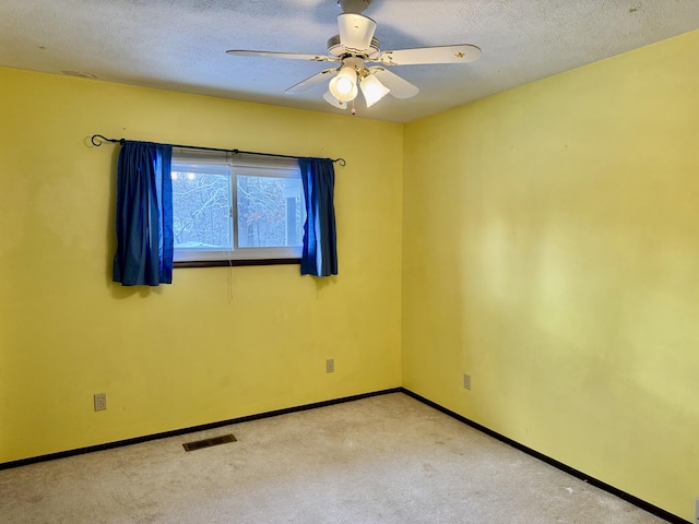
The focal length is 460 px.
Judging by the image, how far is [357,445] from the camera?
3.07m

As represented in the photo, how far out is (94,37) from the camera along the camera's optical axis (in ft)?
7.32

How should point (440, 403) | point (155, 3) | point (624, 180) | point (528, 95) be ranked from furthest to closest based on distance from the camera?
1. point (440, 403)
2. point (528, 95)
3. point (624, 180)
4. point (155, 3)

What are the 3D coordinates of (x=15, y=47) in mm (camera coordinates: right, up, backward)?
(-1710, 1100, -2346)

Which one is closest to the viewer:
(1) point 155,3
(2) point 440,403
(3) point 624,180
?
(1) point 155,3

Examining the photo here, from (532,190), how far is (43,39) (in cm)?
282

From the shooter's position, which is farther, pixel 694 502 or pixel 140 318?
pixel 140 318

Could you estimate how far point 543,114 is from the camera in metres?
2.82

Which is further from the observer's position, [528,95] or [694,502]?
[528,95]

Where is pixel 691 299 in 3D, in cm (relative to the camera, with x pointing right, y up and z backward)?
(162, -18, -216)

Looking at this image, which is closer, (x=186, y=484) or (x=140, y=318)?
(x=186, y=484)

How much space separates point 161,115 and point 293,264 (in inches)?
55.3

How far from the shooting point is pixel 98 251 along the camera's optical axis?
2939 mm

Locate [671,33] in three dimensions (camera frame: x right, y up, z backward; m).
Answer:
(1.50, 1.07, -2.14)

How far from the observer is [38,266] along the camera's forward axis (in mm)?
2781

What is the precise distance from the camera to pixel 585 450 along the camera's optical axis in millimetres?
2631

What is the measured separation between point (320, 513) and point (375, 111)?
279 centimetres

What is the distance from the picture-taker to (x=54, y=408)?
9.33ft

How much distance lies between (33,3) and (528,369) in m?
3.22

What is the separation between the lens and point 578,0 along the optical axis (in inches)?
73.2

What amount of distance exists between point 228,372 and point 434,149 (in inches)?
93.0

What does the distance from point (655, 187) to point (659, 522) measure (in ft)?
5.41

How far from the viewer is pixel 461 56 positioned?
1.77 metres
